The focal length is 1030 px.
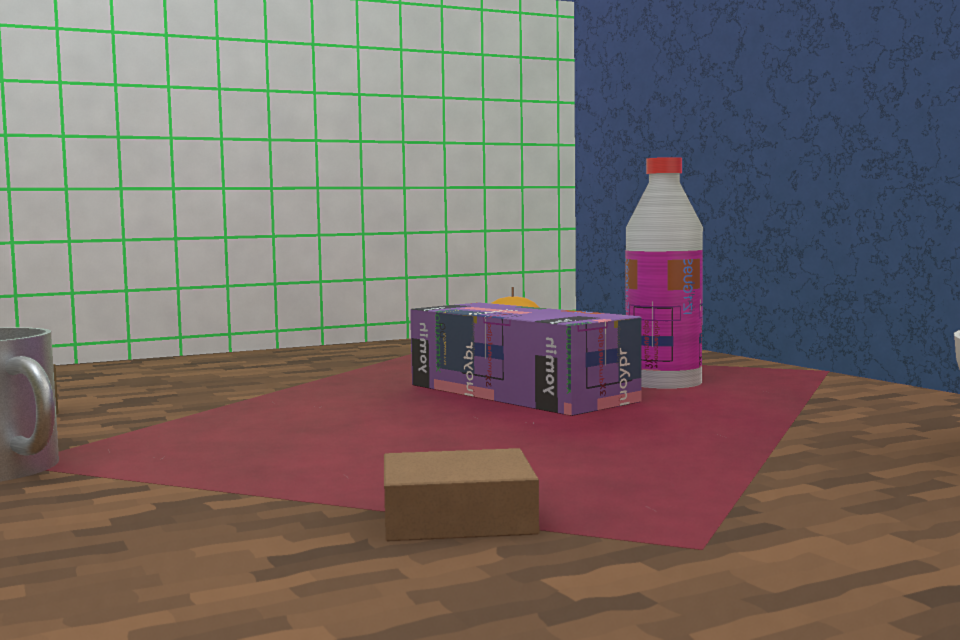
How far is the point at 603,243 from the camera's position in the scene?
5.31 m

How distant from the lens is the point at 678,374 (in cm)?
87.4

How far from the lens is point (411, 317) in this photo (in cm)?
90.3

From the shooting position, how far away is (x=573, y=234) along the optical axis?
1351 millimetres

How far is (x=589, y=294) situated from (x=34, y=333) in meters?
4.85

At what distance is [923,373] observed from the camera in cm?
395.3

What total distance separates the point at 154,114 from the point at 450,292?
0.41m

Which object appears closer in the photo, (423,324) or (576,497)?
(576,497)

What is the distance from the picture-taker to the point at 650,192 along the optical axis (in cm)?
87.9

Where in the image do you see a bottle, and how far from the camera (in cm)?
(666, 279), 86.5 cm

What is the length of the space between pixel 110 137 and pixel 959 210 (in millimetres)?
3474

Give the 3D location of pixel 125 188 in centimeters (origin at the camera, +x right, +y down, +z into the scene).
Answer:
(-37.8, -14.0, 109.3)

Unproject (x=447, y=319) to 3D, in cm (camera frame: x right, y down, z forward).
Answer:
(-2.7, 0.0, 86.5)

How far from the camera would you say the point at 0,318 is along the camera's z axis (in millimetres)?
1049

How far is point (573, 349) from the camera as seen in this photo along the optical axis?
759mm

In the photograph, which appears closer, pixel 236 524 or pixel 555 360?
pixel 236 524
